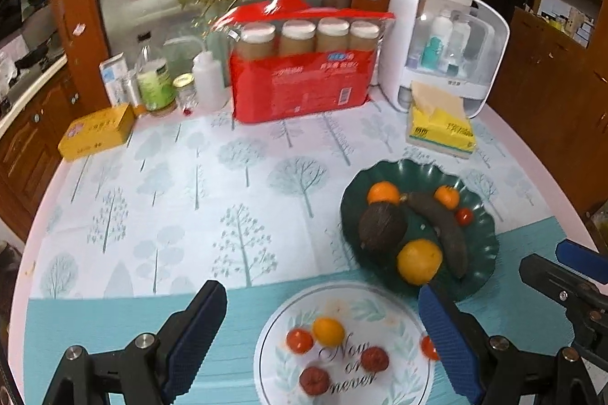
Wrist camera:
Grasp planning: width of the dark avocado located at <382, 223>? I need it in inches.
2.4 inches.

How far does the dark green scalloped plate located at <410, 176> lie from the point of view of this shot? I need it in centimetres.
43.0 centimetres.

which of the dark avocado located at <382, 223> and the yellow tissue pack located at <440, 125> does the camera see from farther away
The yellow tissue pack.

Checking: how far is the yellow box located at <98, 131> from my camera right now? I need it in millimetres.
424 millimetres.

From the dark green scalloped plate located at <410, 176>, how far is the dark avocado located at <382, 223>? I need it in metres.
0.149 metres.

